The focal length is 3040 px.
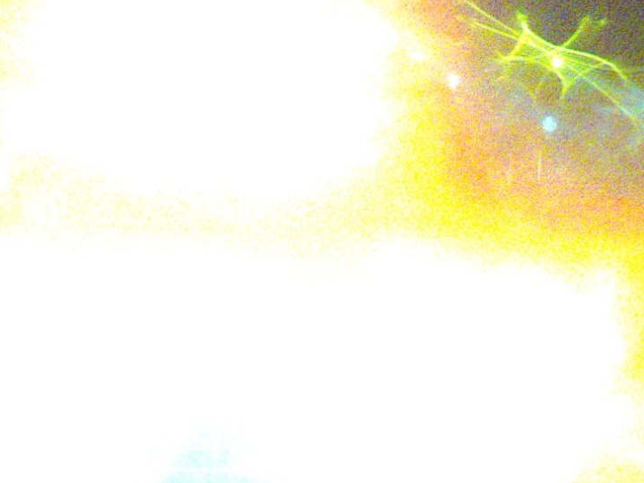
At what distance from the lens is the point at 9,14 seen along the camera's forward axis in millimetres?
7224

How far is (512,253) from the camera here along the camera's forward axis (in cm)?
727

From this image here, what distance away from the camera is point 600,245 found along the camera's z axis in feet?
24.2

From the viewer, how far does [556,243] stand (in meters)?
7.33

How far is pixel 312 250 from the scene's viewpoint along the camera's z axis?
7.21m

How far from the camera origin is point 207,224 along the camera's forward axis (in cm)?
726

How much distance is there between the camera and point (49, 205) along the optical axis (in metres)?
7.19

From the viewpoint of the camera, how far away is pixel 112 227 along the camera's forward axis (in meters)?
7.22
